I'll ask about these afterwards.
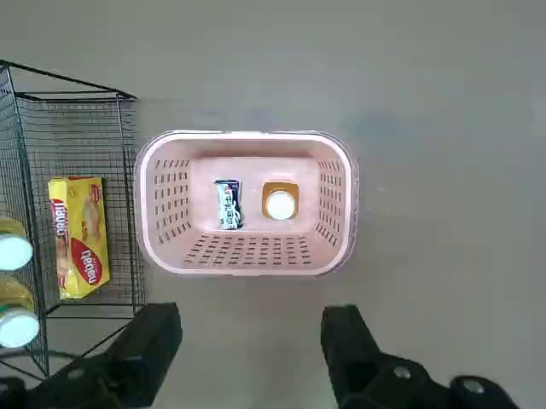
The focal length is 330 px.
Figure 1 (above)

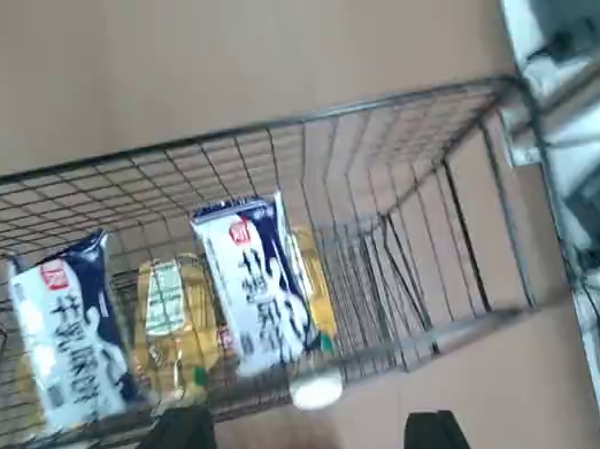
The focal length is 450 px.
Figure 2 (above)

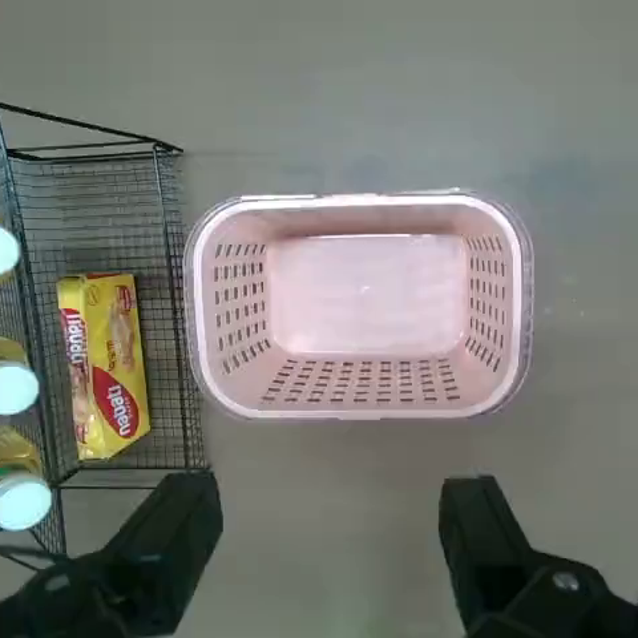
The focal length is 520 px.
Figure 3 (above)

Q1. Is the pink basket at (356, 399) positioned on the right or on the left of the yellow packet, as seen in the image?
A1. right

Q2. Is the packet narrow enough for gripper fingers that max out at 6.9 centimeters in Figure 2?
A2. yes

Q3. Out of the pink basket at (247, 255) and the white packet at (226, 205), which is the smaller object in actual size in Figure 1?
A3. the white packet

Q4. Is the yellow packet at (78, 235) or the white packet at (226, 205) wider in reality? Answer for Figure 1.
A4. the yellow packet

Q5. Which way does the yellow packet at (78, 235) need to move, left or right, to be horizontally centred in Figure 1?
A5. right

